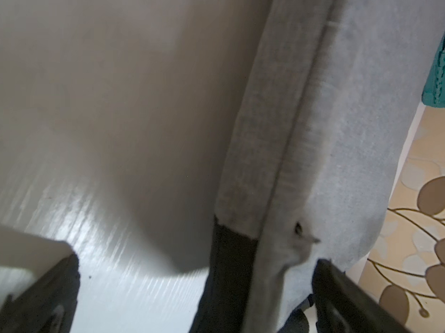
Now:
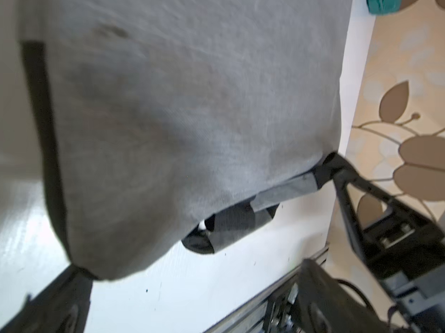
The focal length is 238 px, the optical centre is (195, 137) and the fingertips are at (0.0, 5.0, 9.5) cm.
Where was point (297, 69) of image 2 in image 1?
[371, 183]
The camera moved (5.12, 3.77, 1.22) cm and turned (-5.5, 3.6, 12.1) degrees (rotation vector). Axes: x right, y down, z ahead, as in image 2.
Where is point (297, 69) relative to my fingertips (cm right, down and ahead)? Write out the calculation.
Same point in image 1: (371, 183)
Lens distortion: small, but non-square pixels can throw off triangulation
Depth ≈ 17.7 cm
Right of the camera ≈ 7.6 cm
Down from the camera ≈ -4.7 cm
Offset = (right, down, depth) - fingertips = (7.6, -4.7, 17.7) - (0.0, 5.0, 9.5) = (7.6, -9.7, 8.2) cm
Would the fingertips close on that exact spot? no
